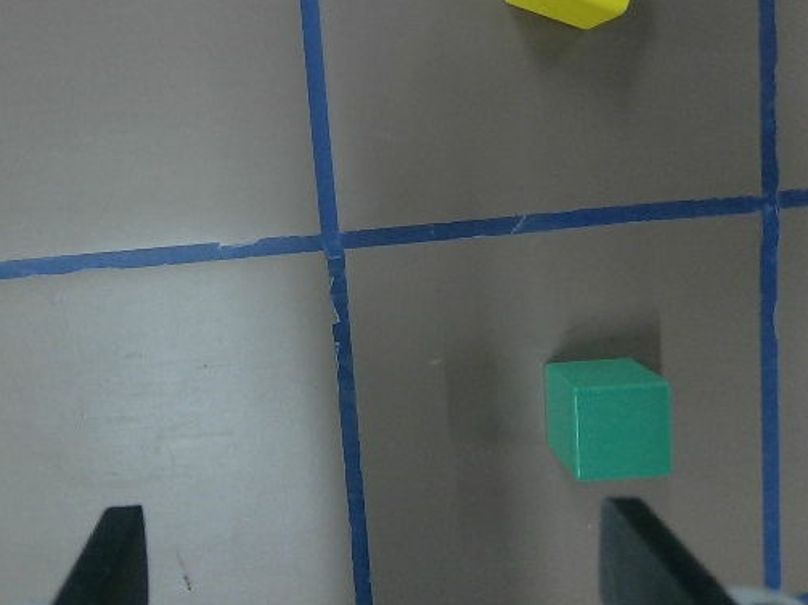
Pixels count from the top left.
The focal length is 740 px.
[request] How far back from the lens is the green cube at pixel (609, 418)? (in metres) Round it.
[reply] 0.37 m
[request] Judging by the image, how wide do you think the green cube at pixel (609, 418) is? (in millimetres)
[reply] 64 mm
